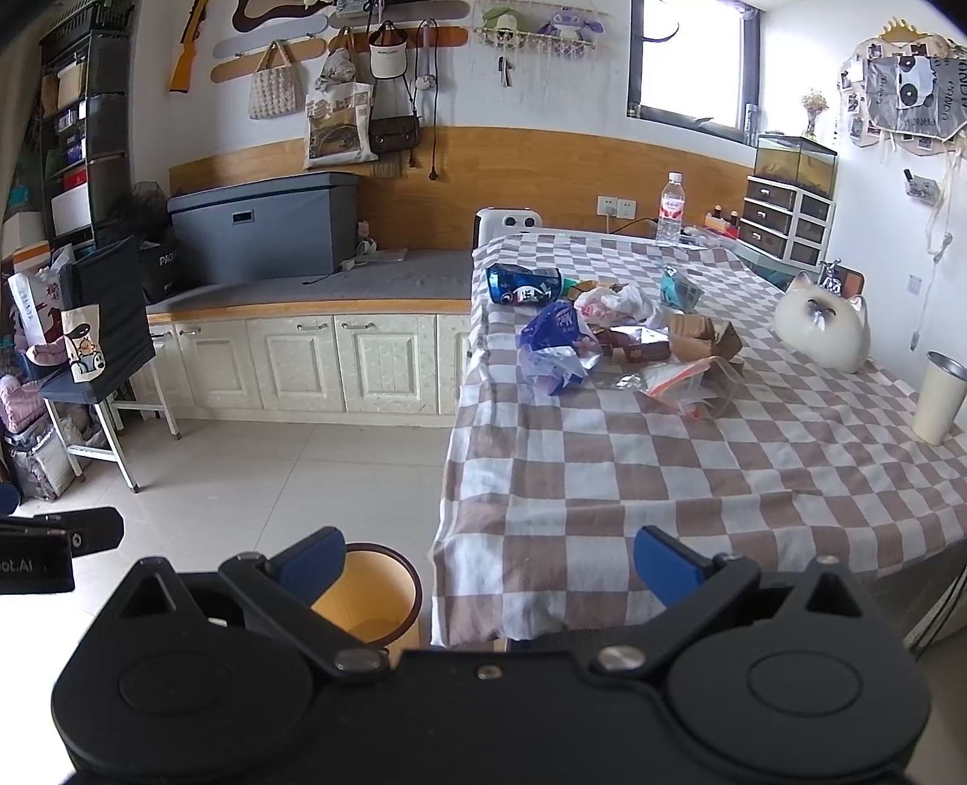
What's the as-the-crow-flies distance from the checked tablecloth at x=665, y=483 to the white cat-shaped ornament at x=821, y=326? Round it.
45 cm
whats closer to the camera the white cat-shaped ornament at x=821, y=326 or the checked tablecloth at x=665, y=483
the checked tablecloth
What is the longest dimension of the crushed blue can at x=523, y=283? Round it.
10 cm
